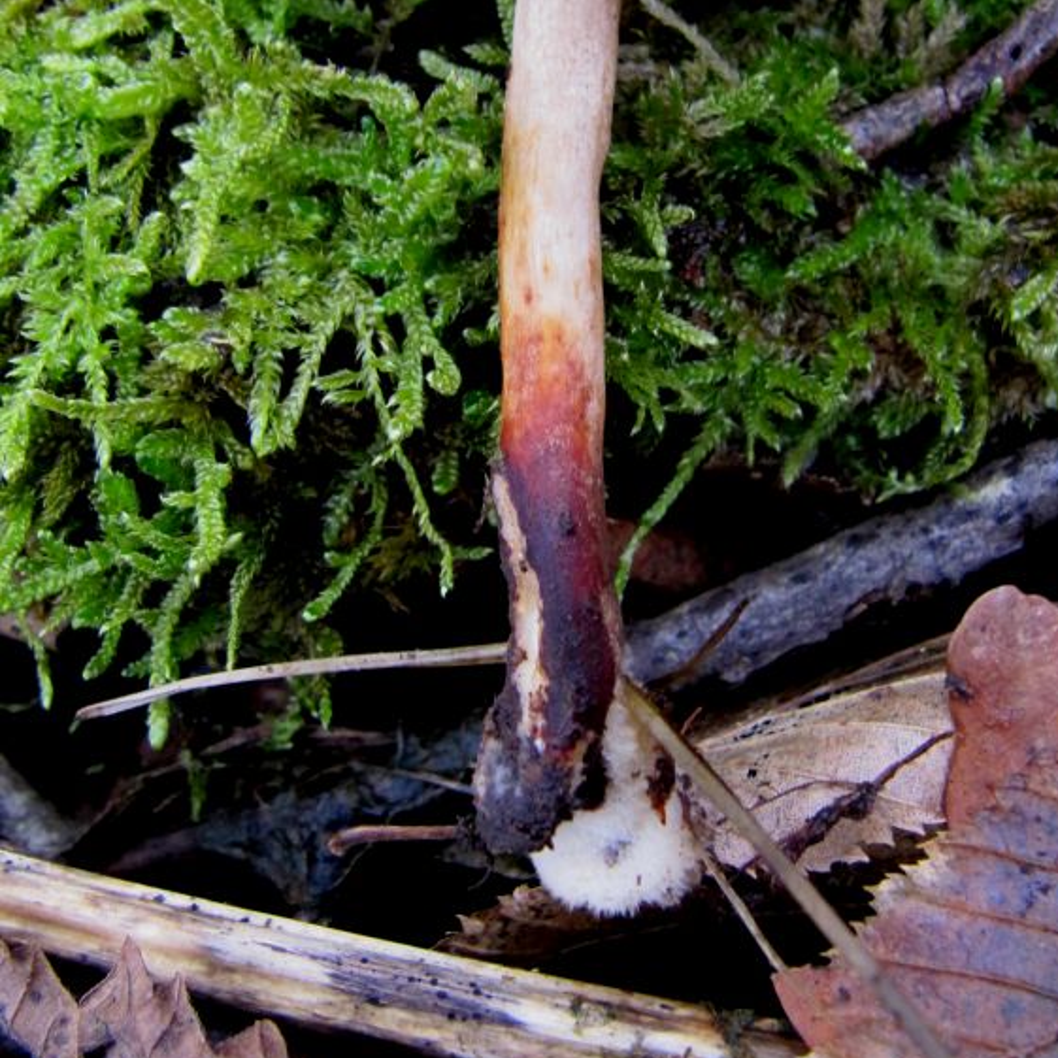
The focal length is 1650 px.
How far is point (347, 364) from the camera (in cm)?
9.6
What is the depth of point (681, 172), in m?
0.10
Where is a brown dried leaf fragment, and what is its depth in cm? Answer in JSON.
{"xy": [849, 762], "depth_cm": 8.8}
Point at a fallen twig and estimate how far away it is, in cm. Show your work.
Position in the image: (298, 670)
Opposite edges: (76, 711), (506, 647)
Size in the image = sqrt((506 - 76)^2 + (711 - 647)^2) = 435 px
Actual size ≈ 2.4 cm
Distance = focal length * actual size / size in the image = 1650 * 2.4 / 435 = 9.1 cm
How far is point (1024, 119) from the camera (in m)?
0.11
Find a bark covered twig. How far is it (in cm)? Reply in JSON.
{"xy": [989, 65], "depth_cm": 10.5}
